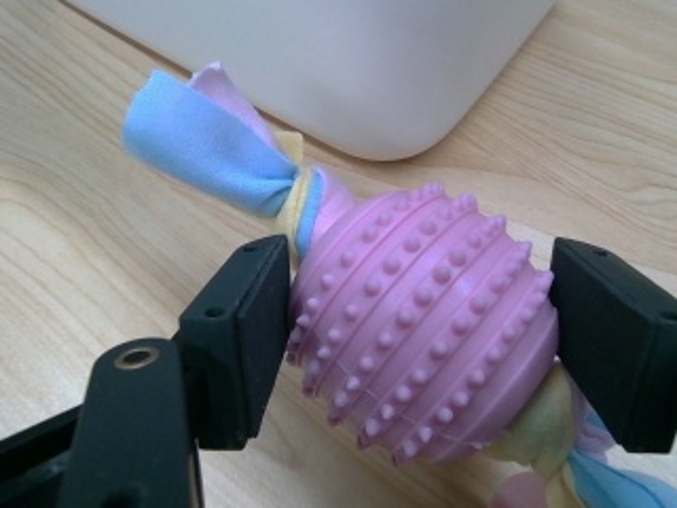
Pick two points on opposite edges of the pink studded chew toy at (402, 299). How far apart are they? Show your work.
Real size ~ 4.9 cm
Edges: (305, 371), (504, 226)
Apparent size = sqrt((504 - 305)**2 + (371 - 226)**2) = 246 px
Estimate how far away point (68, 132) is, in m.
0.19
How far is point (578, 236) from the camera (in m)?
0.17
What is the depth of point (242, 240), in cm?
16.8
